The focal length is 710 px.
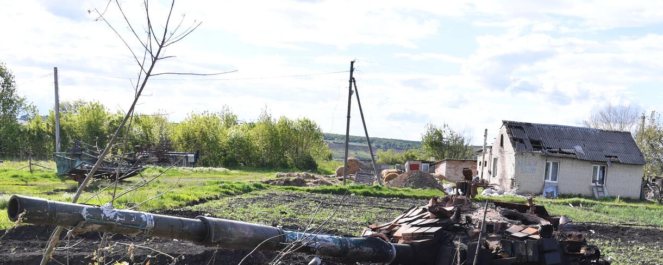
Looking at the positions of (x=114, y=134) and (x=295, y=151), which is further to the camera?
(x=295, y=151)

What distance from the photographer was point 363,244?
711 cm

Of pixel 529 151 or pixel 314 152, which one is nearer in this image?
pixel 529 151

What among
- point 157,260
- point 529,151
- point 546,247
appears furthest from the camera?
point 529,151

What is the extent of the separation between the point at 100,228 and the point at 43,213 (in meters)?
0.40

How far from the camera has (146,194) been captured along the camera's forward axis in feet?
69.1

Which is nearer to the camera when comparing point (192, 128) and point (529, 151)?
point (529, 151)

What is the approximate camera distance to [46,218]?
384cm

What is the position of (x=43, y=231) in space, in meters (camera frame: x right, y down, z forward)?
(-5.60, 1.94, 14.51)

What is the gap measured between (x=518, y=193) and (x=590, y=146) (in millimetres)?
4938

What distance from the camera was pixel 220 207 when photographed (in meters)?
20.6

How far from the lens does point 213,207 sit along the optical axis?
20.4 meters

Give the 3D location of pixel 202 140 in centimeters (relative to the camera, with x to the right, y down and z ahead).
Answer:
(-841, 56, 4769)

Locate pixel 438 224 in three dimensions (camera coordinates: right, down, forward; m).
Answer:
(1.22, 1.06, 8.03)

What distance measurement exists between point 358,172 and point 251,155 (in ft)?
38.6

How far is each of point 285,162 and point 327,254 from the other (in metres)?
43.2

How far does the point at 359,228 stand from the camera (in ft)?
56.6

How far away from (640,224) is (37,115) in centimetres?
4041

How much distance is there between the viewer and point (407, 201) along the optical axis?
25.4 meters

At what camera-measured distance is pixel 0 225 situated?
1456 cm

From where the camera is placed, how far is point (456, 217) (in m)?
8.24

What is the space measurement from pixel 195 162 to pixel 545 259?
40.8 metres

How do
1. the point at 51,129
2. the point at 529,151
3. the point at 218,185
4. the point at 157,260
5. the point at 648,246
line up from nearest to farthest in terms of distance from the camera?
the point at 157,260, the point at 648,246, the point at 218,185, the point at 529,151, the point at 51,129
